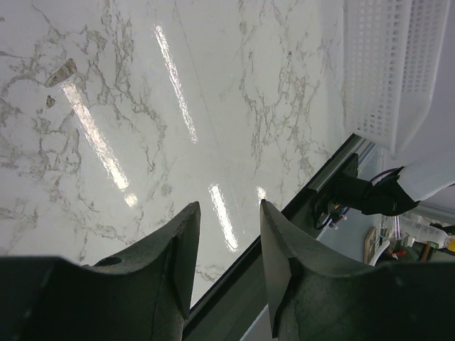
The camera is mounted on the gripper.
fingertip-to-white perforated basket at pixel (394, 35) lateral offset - Right 238 mm
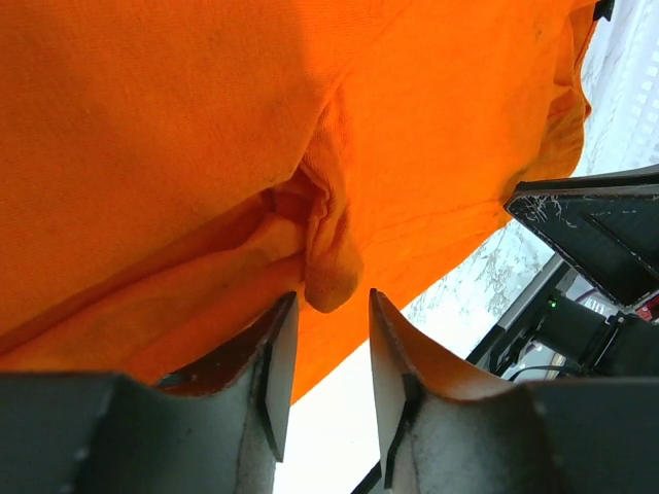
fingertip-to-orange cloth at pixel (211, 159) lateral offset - Left 27 mm
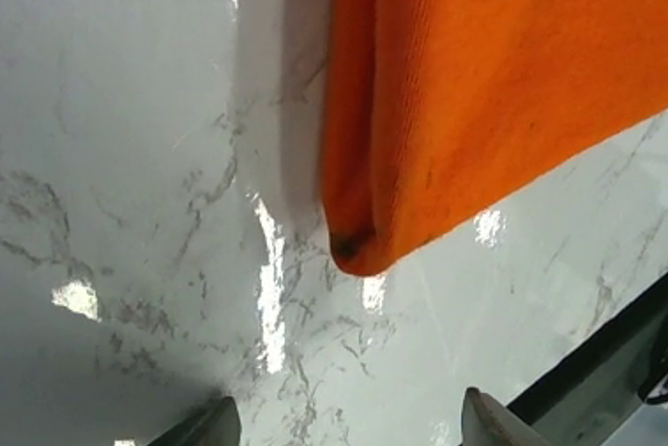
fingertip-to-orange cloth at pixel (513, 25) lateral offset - Right 30 mm
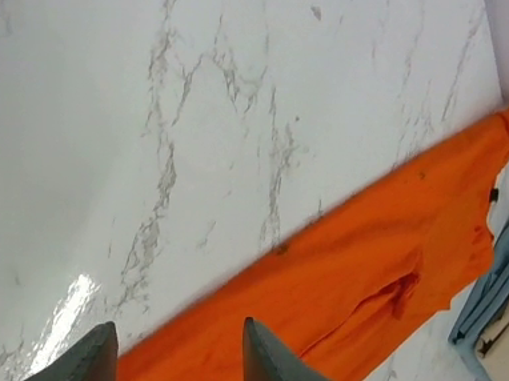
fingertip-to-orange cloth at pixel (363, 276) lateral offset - Right 152 mm
